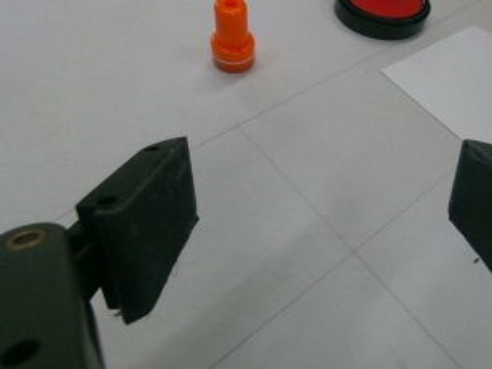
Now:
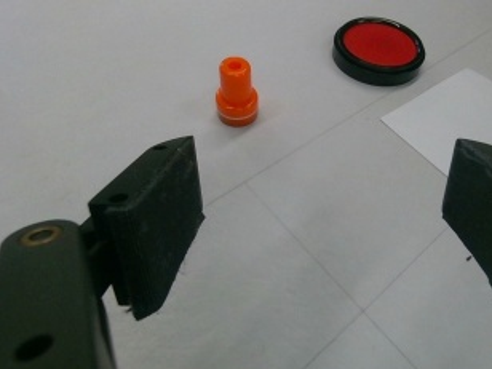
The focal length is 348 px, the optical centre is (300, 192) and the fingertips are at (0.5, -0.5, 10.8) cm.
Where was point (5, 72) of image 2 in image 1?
out of view
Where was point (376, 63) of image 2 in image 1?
[377, 13]
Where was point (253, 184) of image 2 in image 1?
[246, 127]
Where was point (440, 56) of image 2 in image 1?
[445, 13]
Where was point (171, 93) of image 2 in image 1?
[167, 38]
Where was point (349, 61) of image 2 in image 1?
[349, 11]
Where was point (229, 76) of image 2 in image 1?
[224, 14]
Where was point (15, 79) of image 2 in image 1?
[6, 18]
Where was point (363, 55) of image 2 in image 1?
[364, 5]
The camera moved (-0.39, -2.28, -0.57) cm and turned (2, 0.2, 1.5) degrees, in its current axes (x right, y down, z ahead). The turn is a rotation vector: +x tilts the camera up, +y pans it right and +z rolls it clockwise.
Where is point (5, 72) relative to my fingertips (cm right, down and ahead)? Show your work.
Same point in image 1: out of view, so can't triangulate
Depth by eye ≈ 22.6 cm
Right of the camera ≈ -19.4 cm
Down from the camera ≈ -7.8 cm
Offset = (right, down, depth) - fingertips = (-19.4, -7.8, 22.6) - (0.5, -0.5, 10.8) = (-19.9, -7.3, 11.8) cm
Would closing now pinch that exact spot? no
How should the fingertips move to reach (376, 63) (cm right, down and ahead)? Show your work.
Same point in image 1: (377, 13)
Lens distortion: small
Without the rotation = (377, 13) rotated by (-2, -0.2, -1.5) degrees = (370, 26)
Shift in y = 26 - 63 = -37 px
Pixels from centre = 26 - 192 = -166 px
Depth = (focal length × move down - pixels from centre × move ahead) / shift = (348 × (-2.28) - (-166) × (-0.57)) / (-37) = (-793.44 - 94.62) / (-37) = -888.06 / (-37) = 24.0 cm
Right of the camera = (x - centre x) × depth / focal length = (376 - 300) × 24.0 / 348 = 5.2 cm
Down from the camera = (y - centre y) × depth / focal length = (63 - 192) × 24.0 / 348 = -8.9 cm
Offset = (right, down, depth) - fingertips = (5.2, -8.9, 24.0) - (0.5, -0.5, 10.8) = (4.7, -8.4, 13.2) cm
Would closing now pinch that exact spot? no
